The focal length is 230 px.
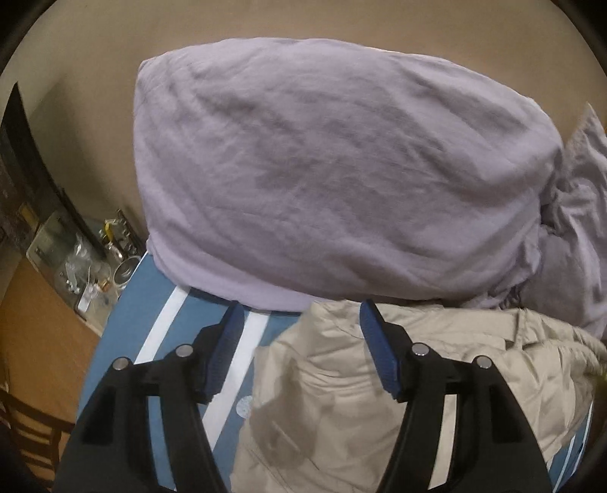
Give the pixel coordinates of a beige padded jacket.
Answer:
(354, 411)

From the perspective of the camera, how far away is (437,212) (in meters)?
0.186

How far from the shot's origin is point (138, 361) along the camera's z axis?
0.252 metres

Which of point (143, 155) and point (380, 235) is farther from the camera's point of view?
point (143, 155)

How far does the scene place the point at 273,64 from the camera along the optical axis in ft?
0.489

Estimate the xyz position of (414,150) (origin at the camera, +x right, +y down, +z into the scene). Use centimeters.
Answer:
(9.0, -7.9, 16.0)

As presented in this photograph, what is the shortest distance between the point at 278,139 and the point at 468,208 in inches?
7.29

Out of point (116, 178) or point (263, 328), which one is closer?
point (263, 328)

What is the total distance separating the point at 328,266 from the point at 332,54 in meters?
0.203

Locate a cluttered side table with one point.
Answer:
(87, 265)

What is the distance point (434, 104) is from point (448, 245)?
132 mm

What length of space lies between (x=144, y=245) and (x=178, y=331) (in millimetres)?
576

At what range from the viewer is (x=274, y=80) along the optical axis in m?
0.154

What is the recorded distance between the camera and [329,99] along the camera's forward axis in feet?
0.503

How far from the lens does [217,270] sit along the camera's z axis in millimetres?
293

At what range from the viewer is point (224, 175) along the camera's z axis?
209 mm

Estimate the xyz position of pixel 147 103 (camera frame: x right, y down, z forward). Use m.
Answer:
(-0.205, -0.193, 0.213)

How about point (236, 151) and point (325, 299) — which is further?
point (325, 299)

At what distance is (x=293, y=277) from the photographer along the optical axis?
0.882 feet
